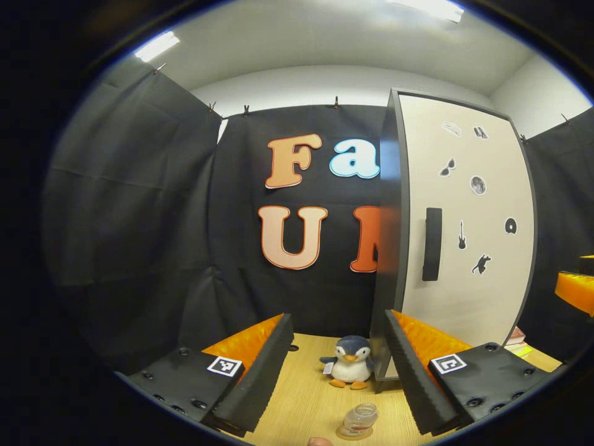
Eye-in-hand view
**If you measured from the camera, would the spot at (488,185) or the spot at (260,105) be closer?
A: the spot at (488,185)
B: the spot at (260,105)**
A

**If you measured from the camera, would the spot at (417,287) or the spot at (345,325) be closer?
A: the spot at (345,325)
B: the spot at (417,287)**
B

**If you measured from the camera, would the spot at (297,311) or the spot at (286,106) be closer?
A: the spot at (297,311)
B: the spot at (286,106)**
A

